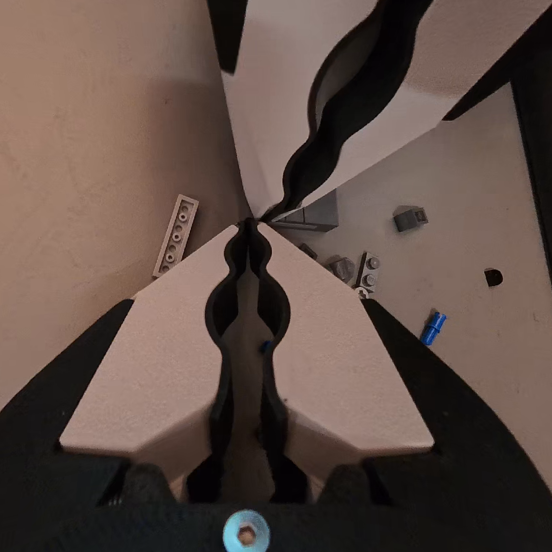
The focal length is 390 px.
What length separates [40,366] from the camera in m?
0.118

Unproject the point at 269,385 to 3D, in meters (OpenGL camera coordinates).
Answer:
(-0.002, -0.021, -0.075)

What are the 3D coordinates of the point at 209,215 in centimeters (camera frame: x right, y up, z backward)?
(-2.6, 2.4, -14.9)

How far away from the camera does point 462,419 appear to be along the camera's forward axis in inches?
2.78

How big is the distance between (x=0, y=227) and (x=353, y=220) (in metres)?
0.136

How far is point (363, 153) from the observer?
10.9cm

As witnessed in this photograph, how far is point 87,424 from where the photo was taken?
0.214 ft

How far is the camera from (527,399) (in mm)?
200

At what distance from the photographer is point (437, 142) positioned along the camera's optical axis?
0.207 meters

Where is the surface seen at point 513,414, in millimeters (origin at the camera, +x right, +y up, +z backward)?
(111, -65, -195)

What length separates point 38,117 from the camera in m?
0.129

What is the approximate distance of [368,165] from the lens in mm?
114

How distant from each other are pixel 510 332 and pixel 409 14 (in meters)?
0.172

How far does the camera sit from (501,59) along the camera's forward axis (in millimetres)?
89
